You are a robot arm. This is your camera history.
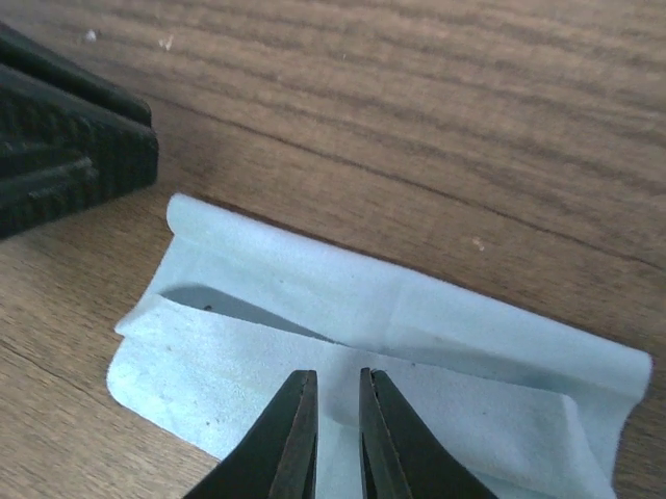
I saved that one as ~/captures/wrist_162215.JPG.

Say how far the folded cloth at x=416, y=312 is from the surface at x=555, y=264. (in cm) approx. 4.1 cm
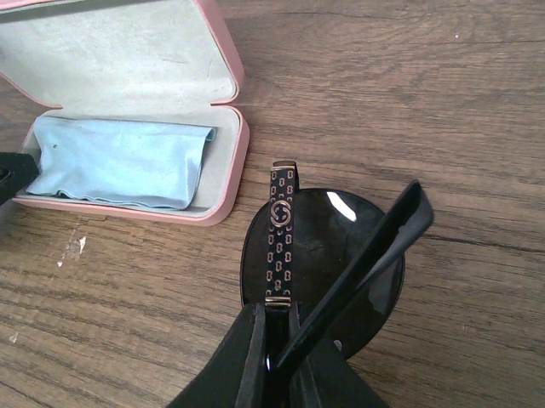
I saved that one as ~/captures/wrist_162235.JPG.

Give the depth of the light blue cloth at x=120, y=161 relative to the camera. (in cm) approx. 20.4 cm
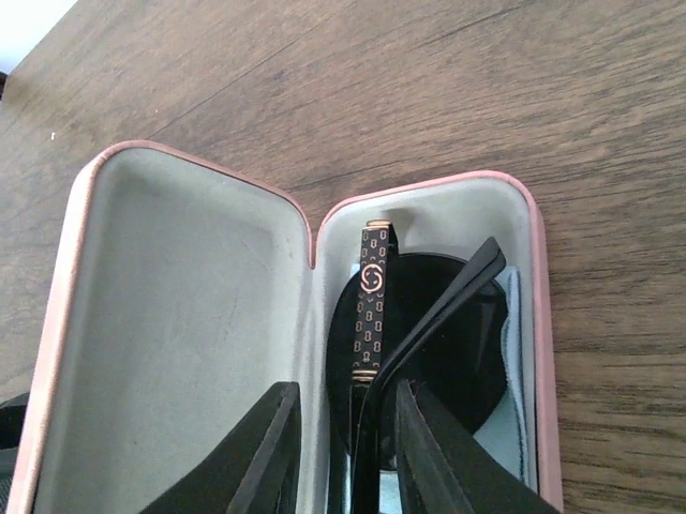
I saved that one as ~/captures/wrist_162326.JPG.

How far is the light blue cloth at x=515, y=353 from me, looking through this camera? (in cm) approx. 9.7 cm
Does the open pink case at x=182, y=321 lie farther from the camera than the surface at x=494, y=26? no
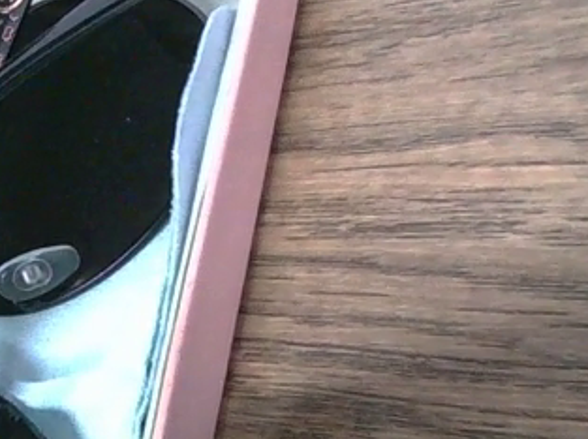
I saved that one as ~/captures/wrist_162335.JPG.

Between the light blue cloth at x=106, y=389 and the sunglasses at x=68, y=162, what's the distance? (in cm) approx. 3.7 cm
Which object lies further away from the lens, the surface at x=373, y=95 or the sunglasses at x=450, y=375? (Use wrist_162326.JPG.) the surface at x=373, y=95
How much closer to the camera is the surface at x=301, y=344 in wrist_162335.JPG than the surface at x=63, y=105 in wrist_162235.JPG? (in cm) 12.4 cm
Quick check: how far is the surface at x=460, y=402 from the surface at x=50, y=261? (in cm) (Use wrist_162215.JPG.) approx. 13.8 cm
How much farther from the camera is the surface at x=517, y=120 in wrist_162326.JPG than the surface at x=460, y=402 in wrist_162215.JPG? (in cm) 2.4 cm
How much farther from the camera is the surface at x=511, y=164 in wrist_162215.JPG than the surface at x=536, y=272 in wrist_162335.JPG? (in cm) 2.4 cm
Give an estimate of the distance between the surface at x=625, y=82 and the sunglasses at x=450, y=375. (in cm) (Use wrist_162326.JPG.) approx. 9.0 cm
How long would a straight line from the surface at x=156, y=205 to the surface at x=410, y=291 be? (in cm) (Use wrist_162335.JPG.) approx. 4.1 cm
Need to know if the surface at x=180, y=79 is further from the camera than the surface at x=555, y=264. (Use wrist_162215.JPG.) yes
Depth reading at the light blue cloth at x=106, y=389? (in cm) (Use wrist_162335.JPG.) approx. 11.1 cm
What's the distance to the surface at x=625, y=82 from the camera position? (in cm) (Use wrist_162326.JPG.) approx. 11.0 cm
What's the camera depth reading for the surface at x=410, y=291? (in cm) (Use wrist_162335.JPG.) approx. 10.2 cm
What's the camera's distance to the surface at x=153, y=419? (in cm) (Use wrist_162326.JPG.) approx. 10.1 cm
